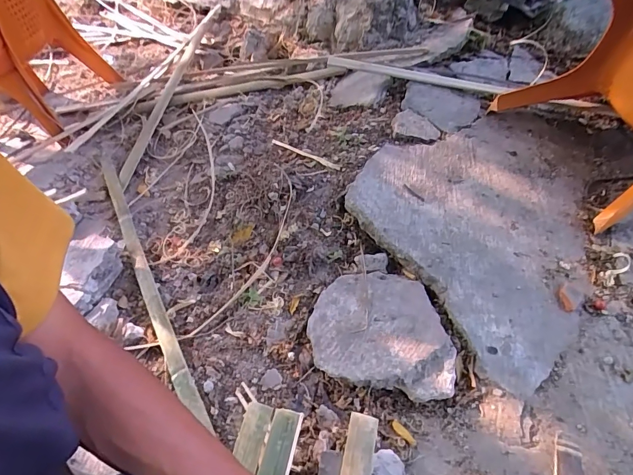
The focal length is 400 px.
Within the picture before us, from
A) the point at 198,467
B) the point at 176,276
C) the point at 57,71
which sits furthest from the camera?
the point at 57,71

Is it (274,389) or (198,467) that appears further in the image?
(274,389)

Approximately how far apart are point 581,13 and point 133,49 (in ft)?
5.30

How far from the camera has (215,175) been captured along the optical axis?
930mm

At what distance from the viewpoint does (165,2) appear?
195.7cm

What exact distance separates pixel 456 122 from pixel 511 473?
0.68 meters

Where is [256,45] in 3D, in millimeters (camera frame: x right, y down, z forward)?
(-194, -626, 1315)

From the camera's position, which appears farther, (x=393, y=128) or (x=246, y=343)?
(x=393, y=128)

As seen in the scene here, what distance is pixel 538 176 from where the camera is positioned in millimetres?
818

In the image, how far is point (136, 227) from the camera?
0.87 meters

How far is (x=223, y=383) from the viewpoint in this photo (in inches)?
23.59

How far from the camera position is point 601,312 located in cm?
64.3

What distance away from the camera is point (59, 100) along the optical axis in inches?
55.87

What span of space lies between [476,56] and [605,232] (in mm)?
572

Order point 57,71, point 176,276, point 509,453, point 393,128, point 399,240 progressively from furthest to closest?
point 57,71 > point 393,128 > point 176,276 > point 399,240 > point 509,453

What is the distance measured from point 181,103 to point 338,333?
91.2cm

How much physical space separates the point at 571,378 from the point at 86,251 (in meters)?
0.84

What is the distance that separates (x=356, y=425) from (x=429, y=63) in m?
0.89

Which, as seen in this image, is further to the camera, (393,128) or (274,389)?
(393,128)

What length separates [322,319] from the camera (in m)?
0.62

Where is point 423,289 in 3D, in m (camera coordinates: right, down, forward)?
(0.175, 0.085, 0.656)

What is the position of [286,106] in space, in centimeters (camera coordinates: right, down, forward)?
(-7.8, -34.5, 105.9)

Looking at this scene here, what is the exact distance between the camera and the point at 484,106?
37.55 inches
